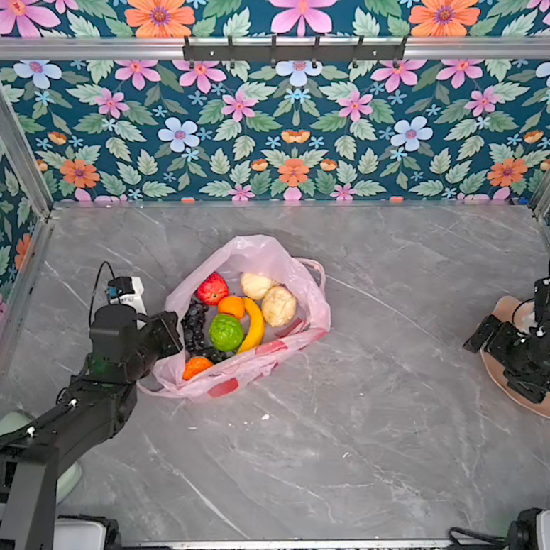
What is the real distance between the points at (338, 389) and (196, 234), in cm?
46.9
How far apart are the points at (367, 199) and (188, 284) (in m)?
0.545
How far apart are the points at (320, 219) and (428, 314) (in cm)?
32.9
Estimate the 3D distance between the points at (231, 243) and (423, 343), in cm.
42.3
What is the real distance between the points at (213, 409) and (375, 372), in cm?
30.2
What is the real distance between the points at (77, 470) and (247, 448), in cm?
27.4
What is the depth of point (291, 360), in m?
0.967
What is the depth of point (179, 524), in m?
0.804
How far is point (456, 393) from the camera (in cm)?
94.4
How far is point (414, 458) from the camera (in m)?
0.863
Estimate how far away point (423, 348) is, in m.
0.998
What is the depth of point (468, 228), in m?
1.194
